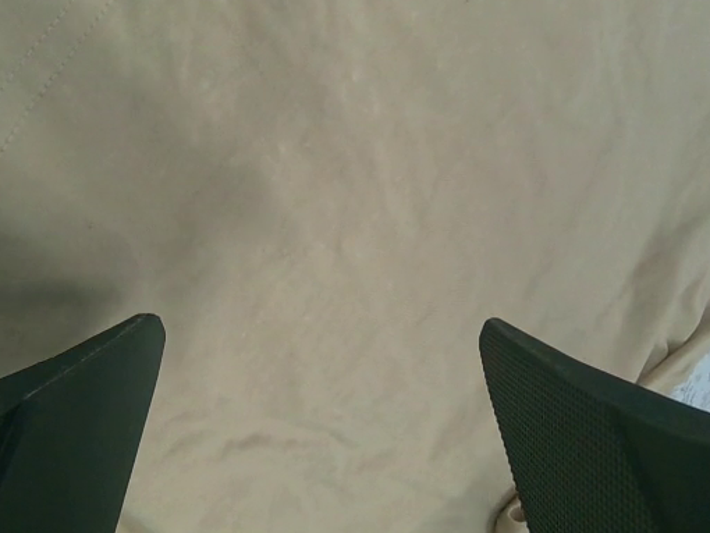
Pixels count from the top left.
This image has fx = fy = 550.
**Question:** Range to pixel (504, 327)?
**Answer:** ~136 mm.

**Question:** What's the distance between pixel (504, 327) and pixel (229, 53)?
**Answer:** ~109 mm.

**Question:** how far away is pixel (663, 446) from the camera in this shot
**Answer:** ~72 mm.

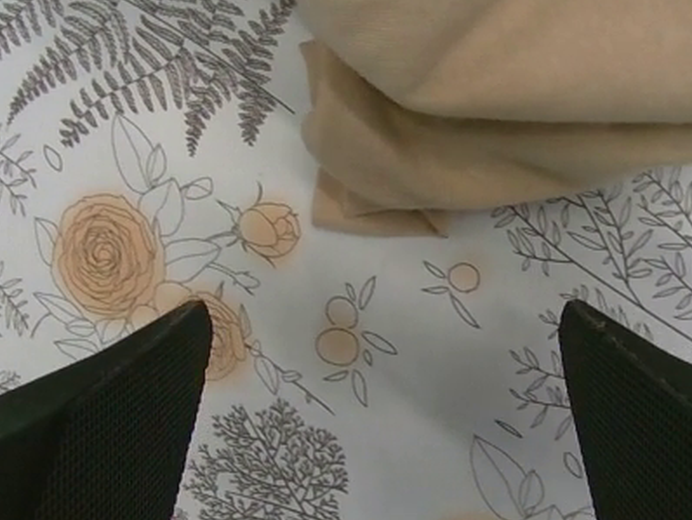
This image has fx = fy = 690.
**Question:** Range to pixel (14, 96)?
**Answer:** ~221 mm.

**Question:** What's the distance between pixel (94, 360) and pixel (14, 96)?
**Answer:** ~146 mm.

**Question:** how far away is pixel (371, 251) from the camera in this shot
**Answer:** ~189 mm.

